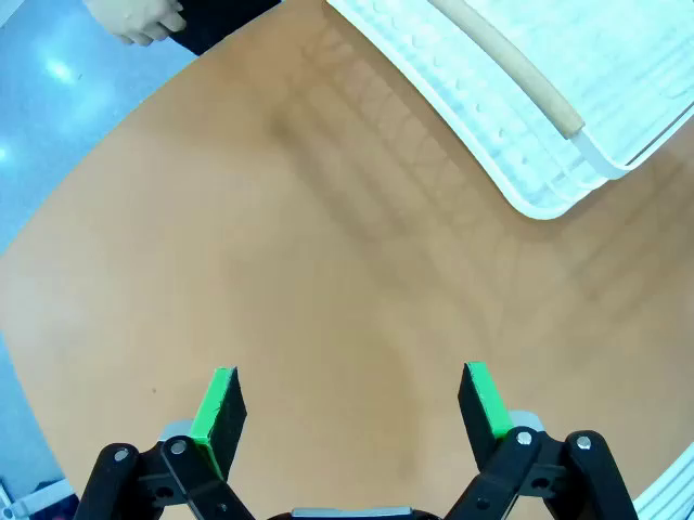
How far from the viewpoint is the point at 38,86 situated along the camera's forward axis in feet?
4.598

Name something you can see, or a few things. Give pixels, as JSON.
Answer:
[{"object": "rack", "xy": [542, 98]}]

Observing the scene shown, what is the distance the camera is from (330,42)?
33.0cm

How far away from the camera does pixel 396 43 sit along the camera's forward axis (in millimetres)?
316

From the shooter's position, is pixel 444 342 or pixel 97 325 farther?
pixel 97 325

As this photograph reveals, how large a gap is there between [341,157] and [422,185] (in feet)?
0.231

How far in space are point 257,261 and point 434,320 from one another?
0.148m

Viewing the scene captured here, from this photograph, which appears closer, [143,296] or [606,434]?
[606,434]

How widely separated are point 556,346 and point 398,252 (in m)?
0.148

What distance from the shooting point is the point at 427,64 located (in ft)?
1.018

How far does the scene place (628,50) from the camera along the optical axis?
28.1 cm

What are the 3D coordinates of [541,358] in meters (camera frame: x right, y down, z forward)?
(0.153, 0.072, 0.277)

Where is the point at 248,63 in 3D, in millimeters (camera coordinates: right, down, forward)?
(-94, -196, 338)

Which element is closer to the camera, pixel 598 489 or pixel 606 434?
pixel 598 489

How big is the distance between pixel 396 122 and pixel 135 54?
5.254 ft

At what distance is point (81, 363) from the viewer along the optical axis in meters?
0.327

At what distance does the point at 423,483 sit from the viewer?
0.910 feet

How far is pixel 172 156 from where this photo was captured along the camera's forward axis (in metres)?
0.336
